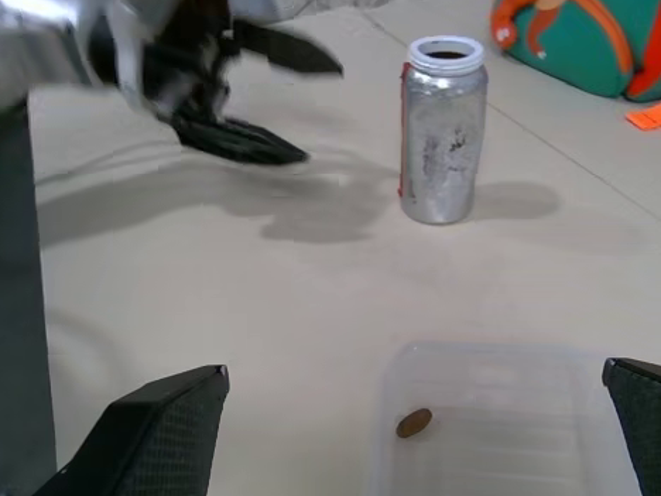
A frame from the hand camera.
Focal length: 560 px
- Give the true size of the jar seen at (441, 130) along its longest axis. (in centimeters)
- Roughly 11.2 cm at its longest.
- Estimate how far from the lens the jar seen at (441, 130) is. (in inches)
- The depth is 13.1 in.
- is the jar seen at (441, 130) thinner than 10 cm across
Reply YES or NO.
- YES
